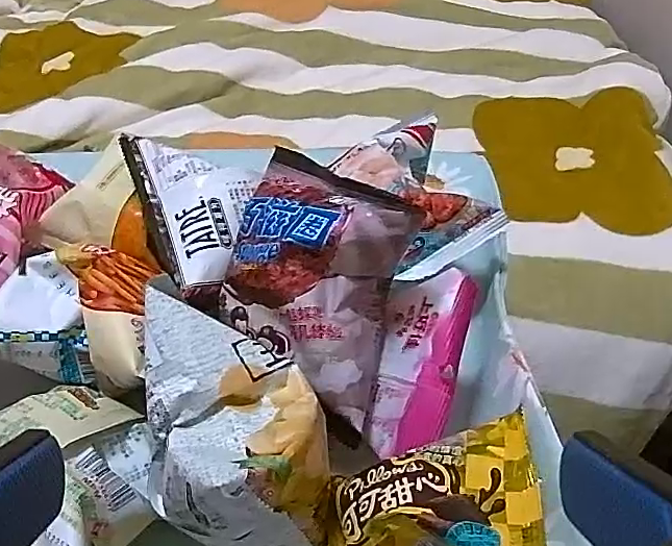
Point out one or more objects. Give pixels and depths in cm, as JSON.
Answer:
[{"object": "yellow chocolate pillow bag", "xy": [442, 511], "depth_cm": 28.5}]

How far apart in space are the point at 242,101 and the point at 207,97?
42mm

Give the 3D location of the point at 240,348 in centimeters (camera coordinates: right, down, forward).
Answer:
(-3.8, 3.0, 30.5)

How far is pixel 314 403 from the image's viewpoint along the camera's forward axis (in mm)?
305

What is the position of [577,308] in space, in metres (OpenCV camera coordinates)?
(0.232, 0.034, 0.720)

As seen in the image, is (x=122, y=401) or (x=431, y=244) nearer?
(x=122, y=401)

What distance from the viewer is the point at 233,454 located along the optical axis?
27.3 centimetres

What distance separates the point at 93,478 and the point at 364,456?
0.124 meters

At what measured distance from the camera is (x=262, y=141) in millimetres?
856

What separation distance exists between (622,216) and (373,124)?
0.303m

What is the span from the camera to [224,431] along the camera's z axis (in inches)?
11.41

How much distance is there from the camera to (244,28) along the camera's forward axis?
100.6cm

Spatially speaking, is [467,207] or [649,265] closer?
[467,207]

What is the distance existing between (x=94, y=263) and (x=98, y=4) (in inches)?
33.34

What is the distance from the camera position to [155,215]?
15.20 inches

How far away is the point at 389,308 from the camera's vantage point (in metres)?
0.374

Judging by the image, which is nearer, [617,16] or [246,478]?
[246,478]

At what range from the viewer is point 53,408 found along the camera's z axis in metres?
0.307
